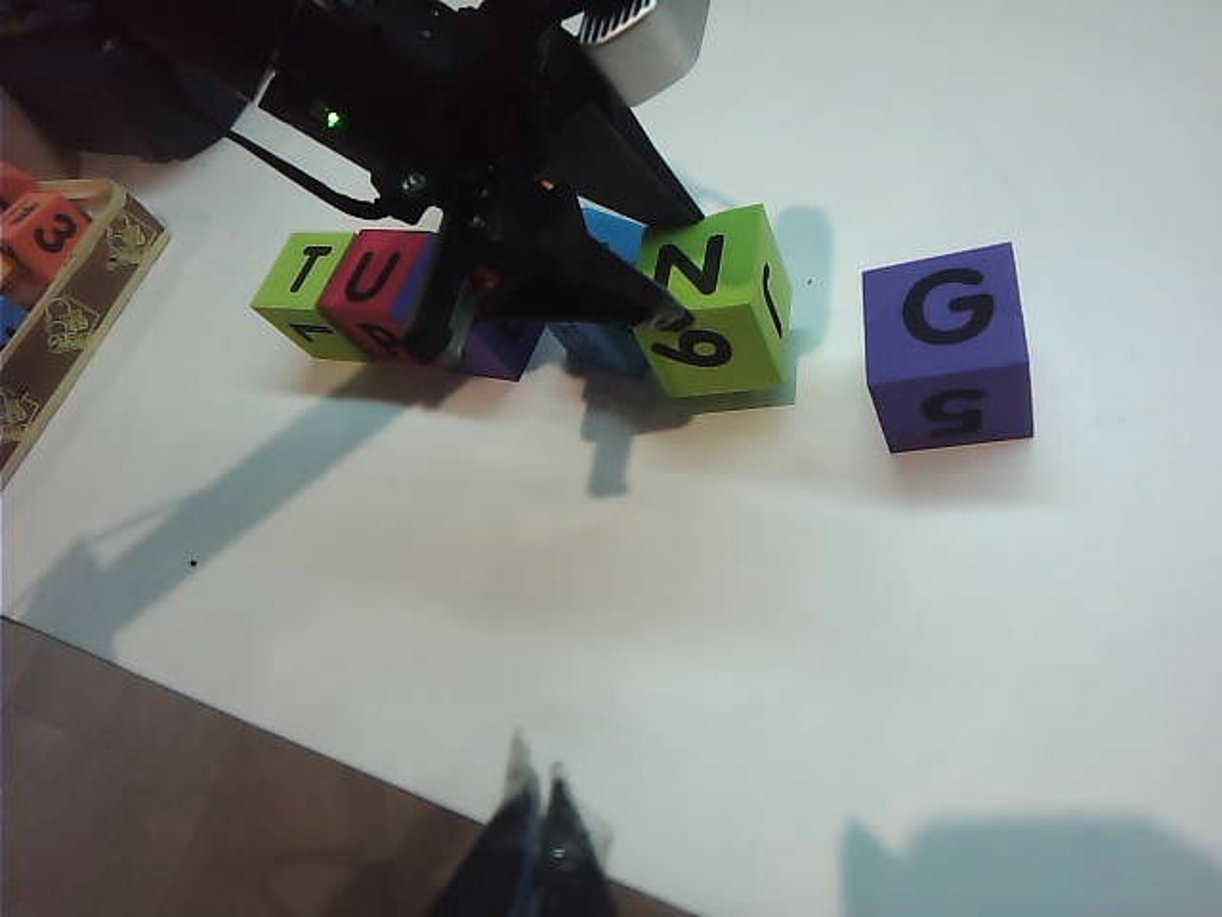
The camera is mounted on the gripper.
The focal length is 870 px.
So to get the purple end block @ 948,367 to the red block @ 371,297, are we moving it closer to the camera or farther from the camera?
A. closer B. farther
B
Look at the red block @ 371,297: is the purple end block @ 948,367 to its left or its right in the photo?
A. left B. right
B
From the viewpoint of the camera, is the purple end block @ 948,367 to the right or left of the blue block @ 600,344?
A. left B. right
B
